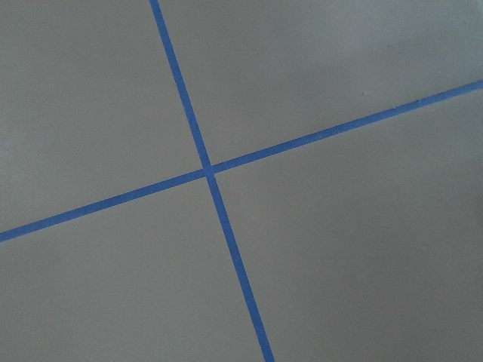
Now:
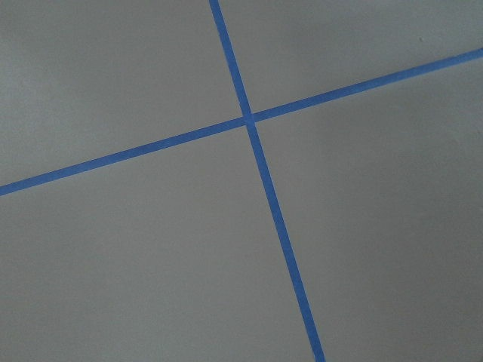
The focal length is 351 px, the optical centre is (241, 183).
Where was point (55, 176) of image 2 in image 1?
[19, 231]
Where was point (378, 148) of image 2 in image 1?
[329, 194]
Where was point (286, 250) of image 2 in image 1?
[247, 294]
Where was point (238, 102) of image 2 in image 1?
[198, 154]
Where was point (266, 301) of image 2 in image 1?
[230, 346]
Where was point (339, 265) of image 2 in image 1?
[297, 306]
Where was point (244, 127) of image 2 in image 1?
[204, 178]
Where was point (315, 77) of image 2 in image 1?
[269, 130]
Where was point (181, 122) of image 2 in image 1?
[144, 175]
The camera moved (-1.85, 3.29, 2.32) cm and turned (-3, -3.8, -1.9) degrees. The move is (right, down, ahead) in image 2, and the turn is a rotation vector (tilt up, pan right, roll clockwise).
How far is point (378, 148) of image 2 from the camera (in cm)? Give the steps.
Same point in image 1: (329, 194)
Lens distortion: small
Corrected for the turn = (329, 194) rotated by (3, 3.8, 1.9) degrees = (354, 179)
Shift in y = 179 - 148 = 31 px
Pixels from centre = 179 - 183 = -4 px
Depth = (focal length * move down - pixels from centre * move ahead) / shift = (351 * 3.29 - (-4) * 2.32) / 31 = (1154.79 - (-9.28)) / 31 = 1164.07 / 31 = 37.6 cm
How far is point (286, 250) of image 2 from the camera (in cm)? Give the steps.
Same point in image 1: (247, 294)
Lens distortion: small
Corrected for the turn = (247, 294) rotated by (3, 3.8, 1.9) degrees = (267, 275)
Shift in y = 275 - 250 = 25 px
Pixels from centre = 275 - 183 = 92 px
Depth = (focal length * move down - pixels from centre * move ahead) / shift = (351 * 3.29 - 92 * 2.32) / 25 = (1154.79 - 213.44) / 25 = 941.35 / 25 = 37.7 cm
